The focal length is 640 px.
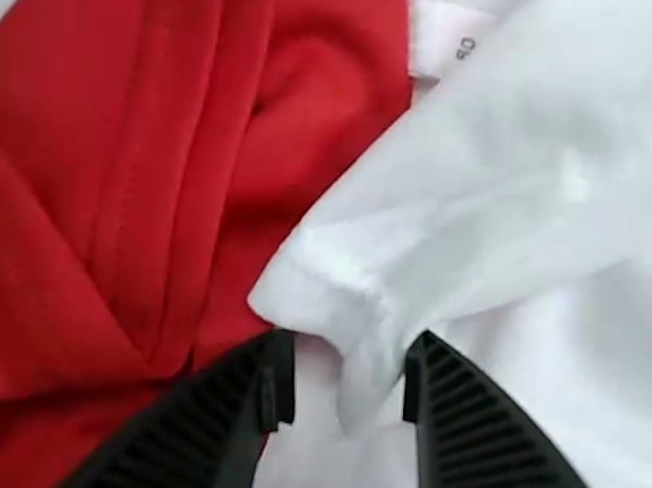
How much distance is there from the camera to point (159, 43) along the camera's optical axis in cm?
12.7

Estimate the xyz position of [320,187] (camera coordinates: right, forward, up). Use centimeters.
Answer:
(-0.1, 13.6, 1.2)

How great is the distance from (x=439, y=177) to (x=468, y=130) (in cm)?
1.1

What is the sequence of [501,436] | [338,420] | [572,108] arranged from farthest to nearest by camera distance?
[338,420] > [572,108] > [501,436]

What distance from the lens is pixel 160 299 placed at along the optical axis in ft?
0.451

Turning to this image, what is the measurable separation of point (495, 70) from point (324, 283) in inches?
2.17

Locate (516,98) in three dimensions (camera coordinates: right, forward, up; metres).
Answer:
(0.037, 0.126, 0.028)

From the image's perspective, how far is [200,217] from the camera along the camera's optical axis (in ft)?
0.434

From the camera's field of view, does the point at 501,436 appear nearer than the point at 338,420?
Yes

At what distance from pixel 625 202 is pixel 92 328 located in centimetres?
11.2

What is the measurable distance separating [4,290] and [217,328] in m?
0.045

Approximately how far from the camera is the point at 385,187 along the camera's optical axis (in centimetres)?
13.2

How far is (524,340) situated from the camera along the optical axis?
5.61 inches

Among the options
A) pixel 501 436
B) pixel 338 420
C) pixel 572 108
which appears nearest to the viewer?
pixel 501 436

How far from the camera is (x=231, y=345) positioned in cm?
14.1

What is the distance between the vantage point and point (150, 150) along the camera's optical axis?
0.130 meters

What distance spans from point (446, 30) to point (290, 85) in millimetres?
33

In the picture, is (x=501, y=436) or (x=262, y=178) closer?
(x=501, y=436)

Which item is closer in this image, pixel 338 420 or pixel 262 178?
pixel 262 178

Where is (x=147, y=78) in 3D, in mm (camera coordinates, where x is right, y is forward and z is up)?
(-36, 128, 33)

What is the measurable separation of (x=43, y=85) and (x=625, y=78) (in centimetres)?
11.7

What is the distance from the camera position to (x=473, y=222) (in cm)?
13.3

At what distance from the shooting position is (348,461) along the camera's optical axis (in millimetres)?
162
